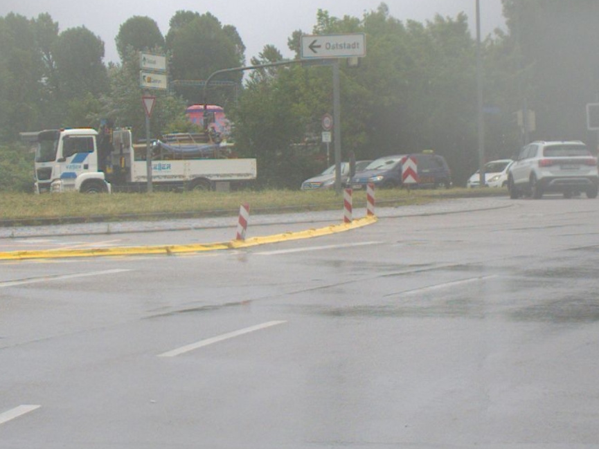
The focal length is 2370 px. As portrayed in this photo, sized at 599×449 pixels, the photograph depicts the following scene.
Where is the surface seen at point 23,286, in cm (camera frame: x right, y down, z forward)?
(-272, 61, 2328)

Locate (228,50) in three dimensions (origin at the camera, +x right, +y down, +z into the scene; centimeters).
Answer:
(-136, -333, 4557)

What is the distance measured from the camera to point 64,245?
31155mm

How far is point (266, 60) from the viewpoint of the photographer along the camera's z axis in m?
45.7

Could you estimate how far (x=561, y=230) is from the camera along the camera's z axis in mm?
33689

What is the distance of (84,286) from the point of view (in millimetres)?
23302

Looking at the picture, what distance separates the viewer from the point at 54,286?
23.2 meters

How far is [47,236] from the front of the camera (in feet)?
108

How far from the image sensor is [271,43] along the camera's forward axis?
151 feet

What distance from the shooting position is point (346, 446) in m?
45.8

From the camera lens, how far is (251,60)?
45815 mm
